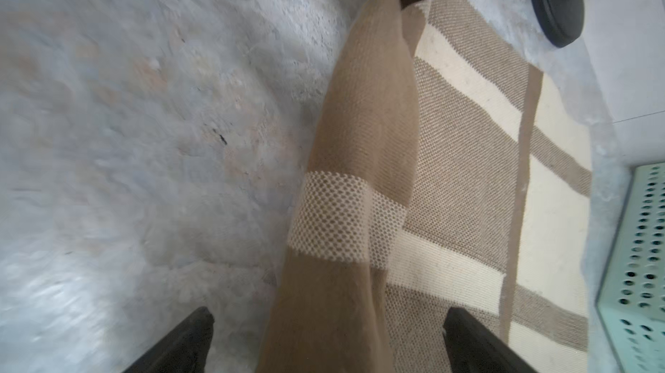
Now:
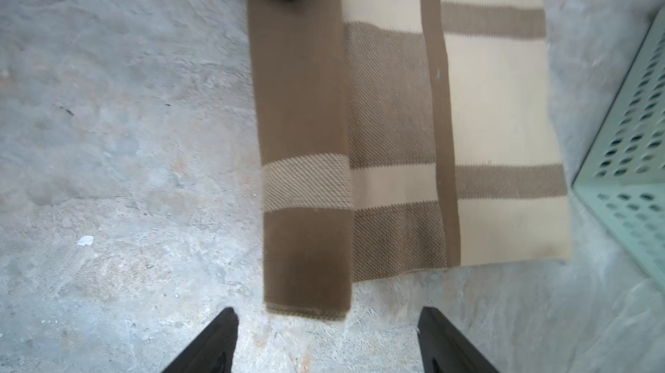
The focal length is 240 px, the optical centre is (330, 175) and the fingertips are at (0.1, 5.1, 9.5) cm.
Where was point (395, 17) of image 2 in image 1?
[503, 117]
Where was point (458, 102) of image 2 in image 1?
[528, 221]
